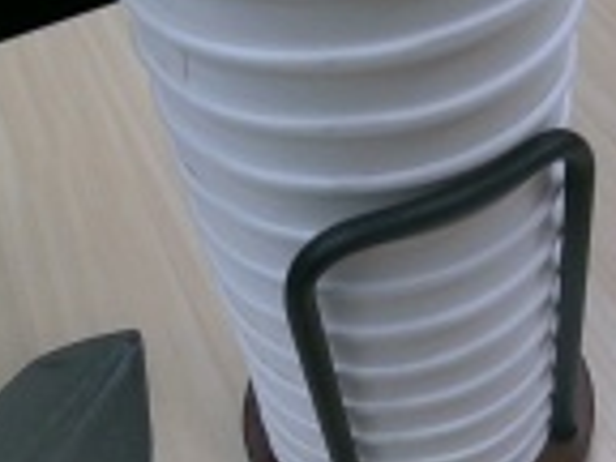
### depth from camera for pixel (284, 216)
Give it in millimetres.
178

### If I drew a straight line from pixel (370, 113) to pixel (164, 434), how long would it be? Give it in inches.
7.0

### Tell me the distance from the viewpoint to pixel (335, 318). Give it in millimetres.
194

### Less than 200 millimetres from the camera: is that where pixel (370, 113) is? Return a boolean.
true

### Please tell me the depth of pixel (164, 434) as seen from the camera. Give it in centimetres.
30.3

